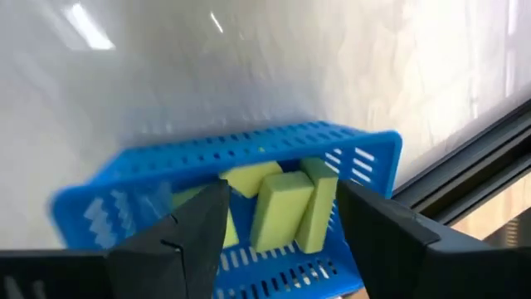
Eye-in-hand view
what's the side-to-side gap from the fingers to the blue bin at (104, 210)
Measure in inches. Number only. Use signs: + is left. +3.3
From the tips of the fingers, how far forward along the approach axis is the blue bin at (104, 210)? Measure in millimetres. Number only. 8
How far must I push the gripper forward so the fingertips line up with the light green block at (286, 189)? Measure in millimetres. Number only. 45
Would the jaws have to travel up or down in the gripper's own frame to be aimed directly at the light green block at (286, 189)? down
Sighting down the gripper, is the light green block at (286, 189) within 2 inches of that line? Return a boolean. True
